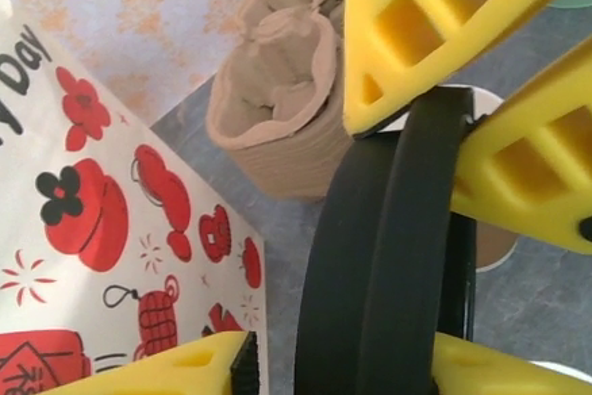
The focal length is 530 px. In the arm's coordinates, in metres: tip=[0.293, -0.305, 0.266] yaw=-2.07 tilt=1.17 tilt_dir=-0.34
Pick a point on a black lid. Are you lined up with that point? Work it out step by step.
Black lid: at (384, 280)
Where the gripper would land if lowered vertically: (330, 356)
Error right in the picture ≈ 0.019 m
Error up in the picture ≈ -0.002 m
Picture right, in the arm's axes = (cos(yaw), sin(yaw)) = (cos(-2.07), sin(-2.07)) = (-0.479, -0.878)
Picture up, in the arm's axes = (-sin(yaw), cos(yaw)) = (0.878, -0.479)
Move = error right × picture right + error up × picture up = 0.019 × (-0.479, -0.878) + (-0.002) × (0.878, -0.479) = (-0.011, -0.016) m
New position = tip + move = (0.293, -0.305) + (-0.011, -0.016) = (0.282, -0.321) m
Distance to move = √((-0.011)² + (-0.016)²) = 0.019 m
Lined up (within 0.02 m)? 0.019 < 0.02, so yes
